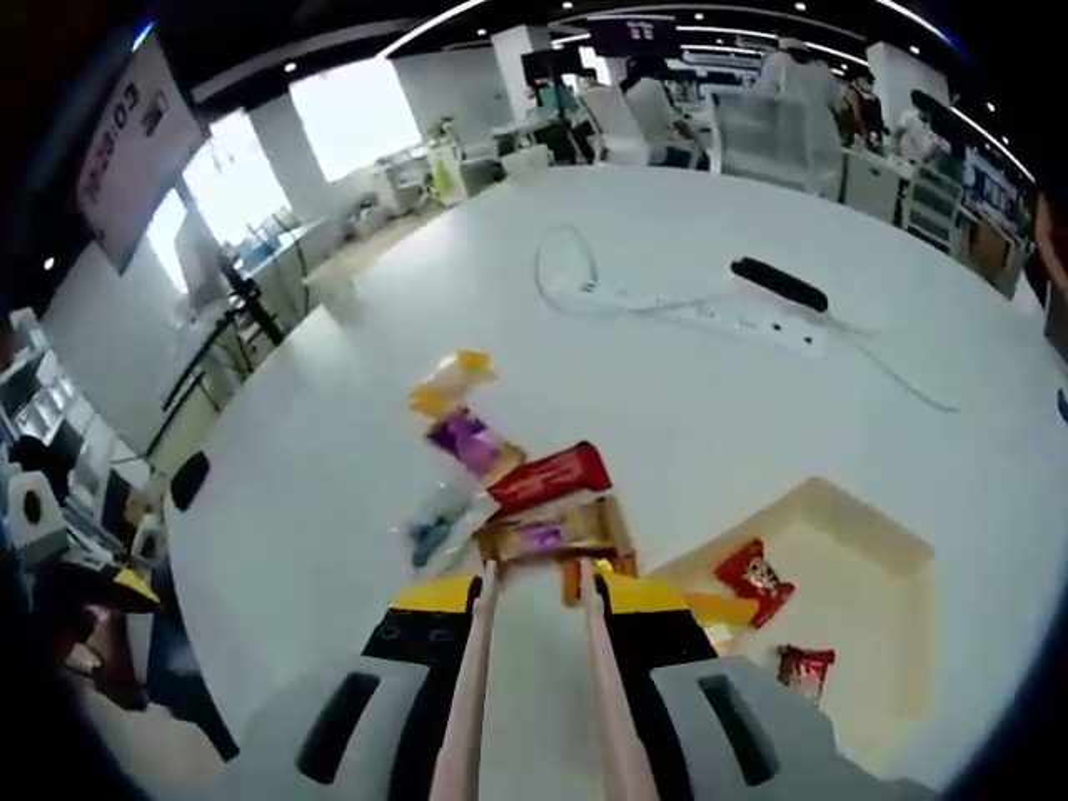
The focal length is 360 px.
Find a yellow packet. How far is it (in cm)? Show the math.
Position in the image: (461, 371)
Edges: (415, 411), (487, 353)
Size in pixels = sqrt((487 - 415)**2 + (411 - 353)**2) = 92 px
Real size ~ 8.0 cm
Depth = focal length * real size / size in pixels = 360 * 8.0 / 92 = 31.3 cm
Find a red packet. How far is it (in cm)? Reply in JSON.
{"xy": [746, 571], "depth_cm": 15.0}
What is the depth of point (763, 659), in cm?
12.1
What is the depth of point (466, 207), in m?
0.691
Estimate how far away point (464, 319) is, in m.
0.378
